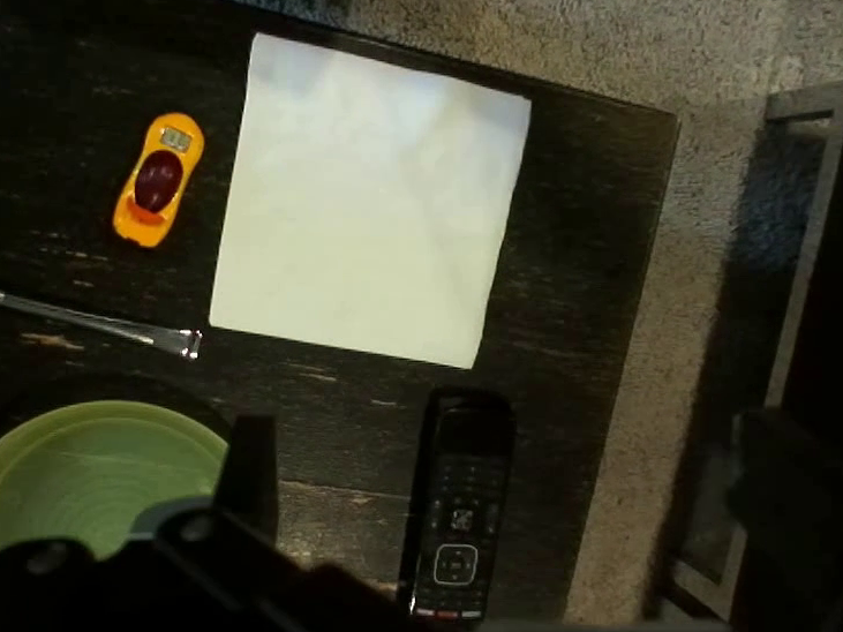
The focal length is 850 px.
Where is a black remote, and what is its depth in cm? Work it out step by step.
Position in the image: (463, 468)
Endpoints: (411, 502), (501, 517)
Size in the image = √((501 - 411)² + (517 - 502)²) = 91 px
Actual size ≈ 5.8 cm
Depth = focal length · actual size / size in the image = 850 · 5.8 / 91 = 54.2 cm
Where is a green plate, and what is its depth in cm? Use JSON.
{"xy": [98, 460], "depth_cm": 49.4}
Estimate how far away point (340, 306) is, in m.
0.50
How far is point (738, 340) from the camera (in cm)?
100.7
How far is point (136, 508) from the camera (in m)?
0.50
